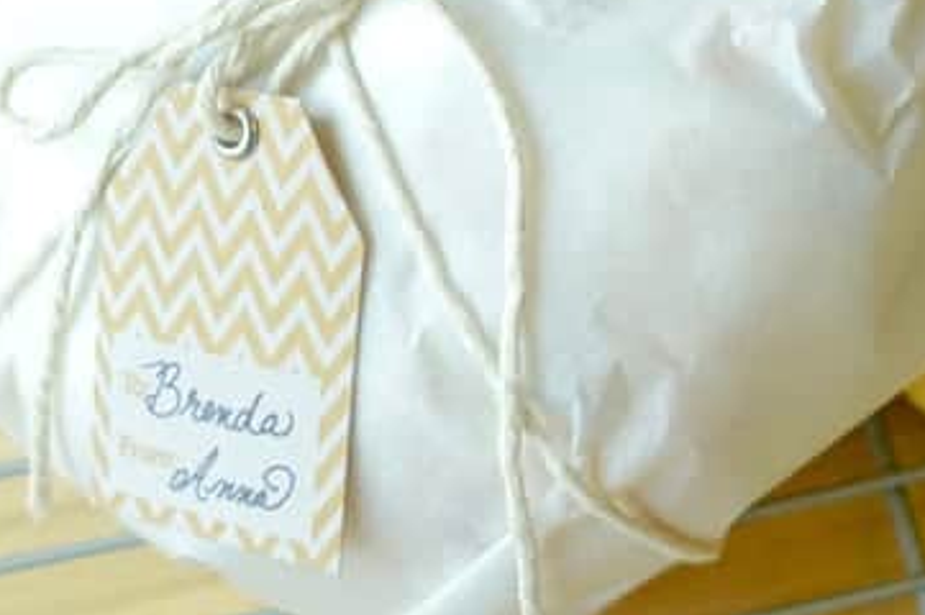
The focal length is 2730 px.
how long is the thing, the paper gift tag near <226, 329>
I need it in m. Format: JSON Answer: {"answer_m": 0.075}
The paper gift tag near <226, 329> less wide than 0.018 m? Format: JSON Answer: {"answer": false}
